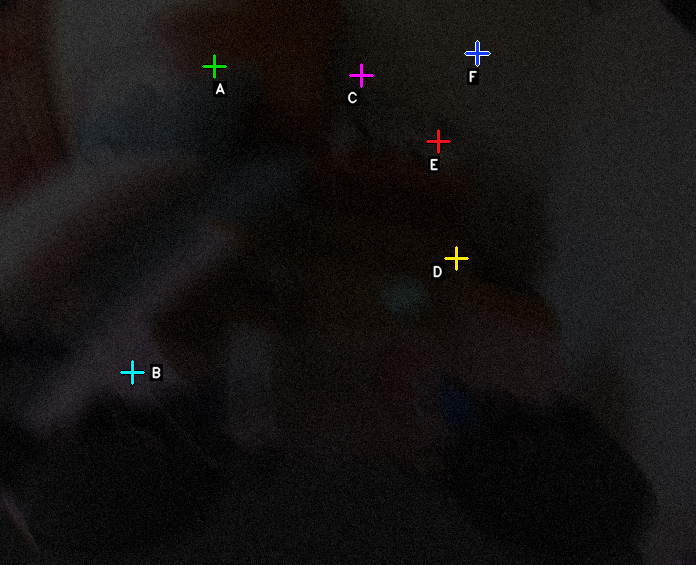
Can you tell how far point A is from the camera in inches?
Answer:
37.7 inches
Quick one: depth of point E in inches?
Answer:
34.8 inches
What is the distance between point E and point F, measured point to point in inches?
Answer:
16.0 inches
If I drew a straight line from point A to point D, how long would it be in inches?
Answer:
47.8 inches
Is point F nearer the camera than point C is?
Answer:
yep
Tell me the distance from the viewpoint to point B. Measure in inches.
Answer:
12.1 inches
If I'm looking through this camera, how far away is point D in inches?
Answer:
14.4 inches
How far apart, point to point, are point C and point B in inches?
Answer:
45.9 inches
